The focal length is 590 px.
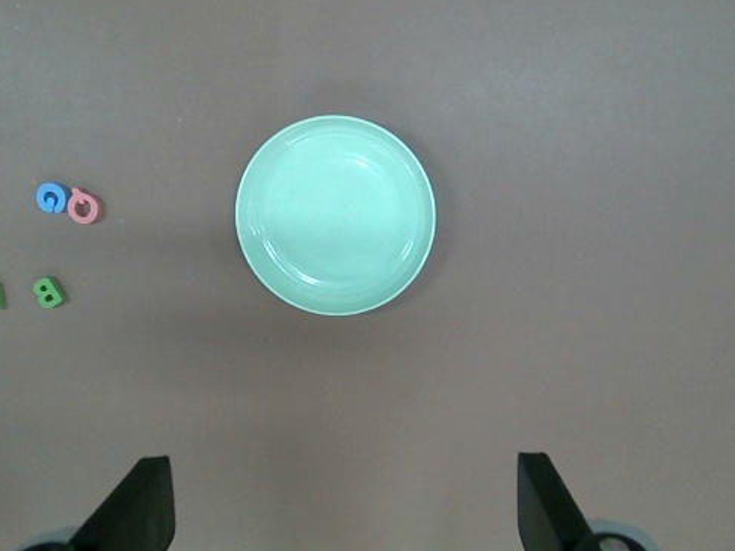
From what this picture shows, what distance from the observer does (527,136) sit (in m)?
0.57

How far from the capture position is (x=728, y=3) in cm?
52.7

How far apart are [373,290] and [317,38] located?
0.26 meters

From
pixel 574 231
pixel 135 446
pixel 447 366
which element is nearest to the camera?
pixel 574 231

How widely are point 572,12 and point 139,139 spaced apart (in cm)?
44.8

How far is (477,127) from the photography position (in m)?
0.57

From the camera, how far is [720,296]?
0.58 m

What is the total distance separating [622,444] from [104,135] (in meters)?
0.64

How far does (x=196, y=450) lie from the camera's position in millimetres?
667

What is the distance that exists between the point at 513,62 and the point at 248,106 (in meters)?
0.27

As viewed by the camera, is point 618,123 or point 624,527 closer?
point 618,123

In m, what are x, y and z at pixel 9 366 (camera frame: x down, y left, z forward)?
(0.101, 0.400, 0.664)

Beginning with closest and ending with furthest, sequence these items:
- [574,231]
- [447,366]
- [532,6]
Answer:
[532,6]
[574,231]
[447,366]

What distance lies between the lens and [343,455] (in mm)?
654

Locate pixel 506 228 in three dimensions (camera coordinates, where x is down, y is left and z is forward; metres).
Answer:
(-0.048, -0.141, 0.588)

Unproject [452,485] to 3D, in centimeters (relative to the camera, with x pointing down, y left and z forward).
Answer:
(23.1, -9.4, 65.1)

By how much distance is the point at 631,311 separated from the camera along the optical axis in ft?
1.95

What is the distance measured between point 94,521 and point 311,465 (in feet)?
1.85

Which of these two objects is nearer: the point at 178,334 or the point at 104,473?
the point at 178,334

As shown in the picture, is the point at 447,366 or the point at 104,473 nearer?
the point at 447,366

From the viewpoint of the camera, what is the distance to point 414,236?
23.22 inches

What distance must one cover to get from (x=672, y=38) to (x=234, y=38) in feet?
1.39

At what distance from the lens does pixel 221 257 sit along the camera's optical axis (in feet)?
2.03
